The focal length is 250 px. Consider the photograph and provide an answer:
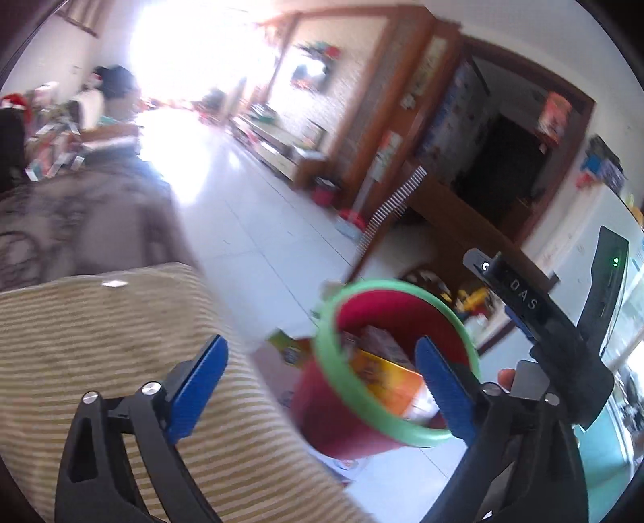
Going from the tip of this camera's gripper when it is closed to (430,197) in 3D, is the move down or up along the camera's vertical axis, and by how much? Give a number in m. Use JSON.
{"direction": "up", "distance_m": 0.196}

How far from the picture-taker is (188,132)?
9.957 feet

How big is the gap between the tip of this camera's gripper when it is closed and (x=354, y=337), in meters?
0.259

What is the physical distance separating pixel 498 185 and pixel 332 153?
7.939ft

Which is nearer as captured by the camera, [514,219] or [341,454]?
[341,454]

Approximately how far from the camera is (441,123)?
1.811 meters

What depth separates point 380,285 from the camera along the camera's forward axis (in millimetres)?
361

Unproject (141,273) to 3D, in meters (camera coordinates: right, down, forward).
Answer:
(-0.240, 0.003, 0.267)

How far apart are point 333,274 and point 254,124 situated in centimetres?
256.1

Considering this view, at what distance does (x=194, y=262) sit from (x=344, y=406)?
0.283m

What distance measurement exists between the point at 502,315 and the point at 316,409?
150.7 centimetres

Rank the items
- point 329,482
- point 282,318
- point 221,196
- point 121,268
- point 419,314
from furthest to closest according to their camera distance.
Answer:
point 221,196, point 282,318, point 419,314, point 121,268, point 329,482

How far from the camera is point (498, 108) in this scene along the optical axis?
2.266m

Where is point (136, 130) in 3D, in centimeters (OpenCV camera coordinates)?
(-141.8, -107.6, 126.6)

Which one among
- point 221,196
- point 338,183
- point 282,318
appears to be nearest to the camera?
point 282,318

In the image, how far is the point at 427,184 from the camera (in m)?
0.488

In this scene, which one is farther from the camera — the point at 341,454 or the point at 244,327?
the point at 244,327

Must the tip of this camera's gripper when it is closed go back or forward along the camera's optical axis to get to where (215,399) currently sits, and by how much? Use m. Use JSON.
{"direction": "forward", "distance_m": 0.069}

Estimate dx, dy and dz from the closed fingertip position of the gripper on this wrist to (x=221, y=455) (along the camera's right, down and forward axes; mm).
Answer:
(-88, 128, 29)

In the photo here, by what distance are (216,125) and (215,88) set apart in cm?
84.5

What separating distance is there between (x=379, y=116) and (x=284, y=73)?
6.764 feet

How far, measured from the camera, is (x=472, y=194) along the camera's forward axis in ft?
9.995

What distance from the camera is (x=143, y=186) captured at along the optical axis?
0.411 m

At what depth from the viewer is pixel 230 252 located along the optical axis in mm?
1486

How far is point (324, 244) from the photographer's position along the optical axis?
191.4cm

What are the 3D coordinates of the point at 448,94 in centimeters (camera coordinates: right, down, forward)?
(110.7, -153.8, 152.8)

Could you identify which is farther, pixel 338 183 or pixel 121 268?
pixel 338 183
